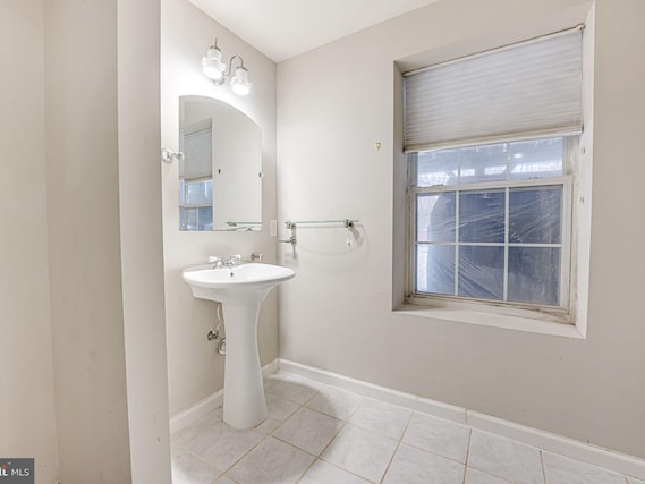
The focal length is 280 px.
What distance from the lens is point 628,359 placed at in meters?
1.24

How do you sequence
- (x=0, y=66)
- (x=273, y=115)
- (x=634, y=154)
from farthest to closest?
1. (x=273, y=115)
2. (x=634, y=154)
3. (x=0, y=66)

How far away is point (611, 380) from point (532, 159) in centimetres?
114

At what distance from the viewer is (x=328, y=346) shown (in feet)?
6.43

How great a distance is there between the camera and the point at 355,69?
5.94 ft

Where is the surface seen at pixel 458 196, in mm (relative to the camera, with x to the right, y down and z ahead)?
(857, -285, 1765)

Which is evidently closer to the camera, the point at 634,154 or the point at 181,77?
the point at 634,154

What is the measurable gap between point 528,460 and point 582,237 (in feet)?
3.59

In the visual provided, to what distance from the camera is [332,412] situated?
166cm

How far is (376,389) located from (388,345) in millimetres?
298

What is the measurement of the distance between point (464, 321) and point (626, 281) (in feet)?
2.25

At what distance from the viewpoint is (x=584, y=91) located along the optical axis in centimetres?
138

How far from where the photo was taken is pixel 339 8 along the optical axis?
5.20ft

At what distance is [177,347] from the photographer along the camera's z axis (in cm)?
150

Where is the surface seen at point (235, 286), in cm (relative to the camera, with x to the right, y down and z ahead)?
(-41, 21, 129)

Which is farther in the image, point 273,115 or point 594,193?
point 273,115

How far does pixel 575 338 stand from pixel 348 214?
1.31m

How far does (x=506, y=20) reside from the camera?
55.3 inches

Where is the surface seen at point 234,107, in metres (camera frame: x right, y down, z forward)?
(-0.57, -0.87, 1.78)

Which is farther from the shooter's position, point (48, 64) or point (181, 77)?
point (181, 77)

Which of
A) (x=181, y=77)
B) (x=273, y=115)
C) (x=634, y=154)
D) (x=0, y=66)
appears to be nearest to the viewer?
(x=0, y=66)

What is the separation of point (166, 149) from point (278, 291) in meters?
1.24

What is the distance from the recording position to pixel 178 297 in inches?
59.0
